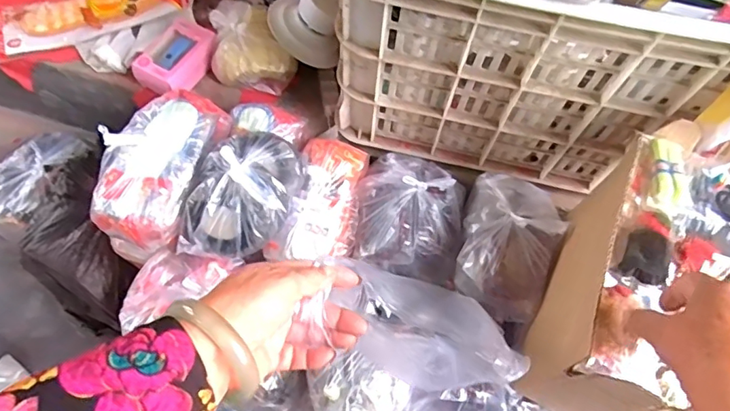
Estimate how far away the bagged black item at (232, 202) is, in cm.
58.9
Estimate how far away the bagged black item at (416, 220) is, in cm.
63.7
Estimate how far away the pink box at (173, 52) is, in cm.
72.1
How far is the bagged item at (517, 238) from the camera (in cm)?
61.9
